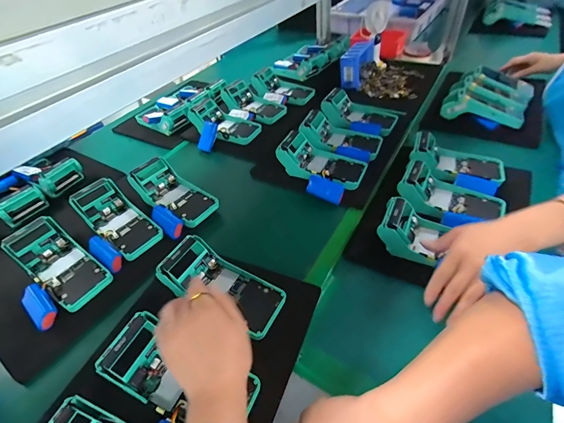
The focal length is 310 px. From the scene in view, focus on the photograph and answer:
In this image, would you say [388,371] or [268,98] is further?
[268,98]

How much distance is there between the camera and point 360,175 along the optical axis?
1.996 feet

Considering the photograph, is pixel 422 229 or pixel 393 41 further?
pixel 393 41

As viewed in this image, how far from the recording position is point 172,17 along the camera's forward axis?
6.52 inches

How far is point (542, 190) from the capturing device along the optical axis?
72.3 centimetres

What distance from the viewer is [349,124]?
71.2 cm

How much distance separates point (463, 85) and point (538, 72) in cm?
32.3

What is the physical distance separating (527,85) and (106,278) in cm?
106.1

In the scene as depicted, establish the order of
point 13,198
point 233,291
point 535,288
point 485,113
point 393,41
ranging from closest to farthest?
point 535,288
point 233,291
point 13,198
point 485,113
point 393,41

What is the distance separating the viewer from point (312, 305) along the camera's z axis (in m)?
0.434

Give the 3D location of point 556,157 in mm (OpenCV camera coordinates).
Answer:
(598, -118, 678)

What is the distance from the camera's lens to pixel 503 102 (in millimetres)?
757

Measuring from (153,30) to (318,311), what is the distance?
1.327 ft

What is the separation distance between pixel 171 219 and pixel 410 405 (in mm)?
432

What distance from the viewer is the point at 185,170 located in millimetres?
708

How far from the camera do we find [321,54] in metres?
0.919

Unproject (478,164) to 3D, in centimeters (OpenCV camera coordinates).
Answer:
(40.1, -9.5, 63.3)

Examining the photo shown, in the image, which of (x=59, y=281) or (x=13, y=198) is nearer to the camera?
(x=59, y=281)

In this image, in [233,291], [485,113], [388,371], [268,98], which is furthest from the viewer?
[268,98]

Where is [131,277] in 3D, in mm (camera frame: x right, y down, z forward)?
(-239, 105, 494)

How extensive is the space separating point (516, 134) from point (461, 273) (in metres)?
0.520

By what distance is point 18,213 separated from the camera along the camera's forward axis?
23.39 inches

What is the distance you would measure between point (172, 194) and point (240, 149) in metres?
0.200
